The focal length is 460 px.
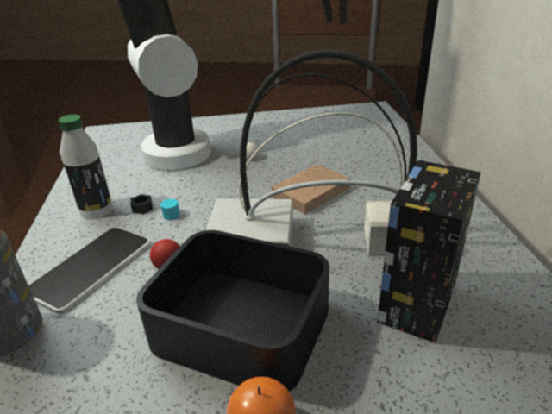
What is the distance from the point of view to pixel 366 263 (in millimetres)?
614

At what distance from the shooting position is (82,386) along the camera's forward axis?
0.469 meters

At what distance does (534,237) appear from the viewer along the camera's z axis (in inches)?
30.53

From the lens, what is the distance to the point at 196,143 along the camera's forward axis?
34.33 inches

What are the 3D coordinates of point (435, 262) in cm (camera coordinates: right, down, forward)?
(15.5, 5.4, 44.6)

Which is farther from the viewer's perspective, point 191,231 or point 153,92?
point 153,92

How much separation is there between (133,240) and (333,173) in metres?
0.342

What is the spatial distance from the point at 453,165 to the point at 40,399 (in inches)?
35.37

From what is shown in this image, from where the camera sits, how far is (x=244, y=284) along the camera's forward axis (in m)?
0.585

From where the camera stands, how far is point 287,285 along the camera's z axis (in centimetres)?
56.7

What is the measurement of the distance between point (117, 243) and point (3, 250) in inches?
7.88

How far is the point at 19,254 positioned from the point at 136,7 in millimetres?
413

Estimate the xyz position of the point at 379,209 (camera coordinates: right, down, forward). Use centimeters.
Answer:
(14.1, 0.3, 63.1)

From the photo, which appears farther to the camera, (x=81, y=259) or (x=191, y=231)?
(x=191, y=231)

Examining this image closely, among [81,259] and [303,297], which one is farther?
[81,259]

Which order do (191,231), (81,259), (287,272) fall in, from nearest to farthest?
(287,272) < (81,259) < (191,231)

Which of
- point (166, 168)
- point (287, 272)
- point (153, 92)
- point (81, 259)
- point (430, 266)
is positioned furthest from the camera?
point (166, 168)

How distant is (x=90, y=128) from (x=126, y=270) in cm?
54.4

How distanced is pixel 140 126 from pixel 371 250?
65.5 cm

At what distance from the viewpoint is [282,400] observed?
39.1 cm

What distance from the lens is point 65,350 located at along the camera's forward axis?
1.672 ft

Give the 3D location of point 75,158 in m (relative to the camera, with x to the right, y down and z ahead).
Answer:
(-0.292, -0.071, 0.672)

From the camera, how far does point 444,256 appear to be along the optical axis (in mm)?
438
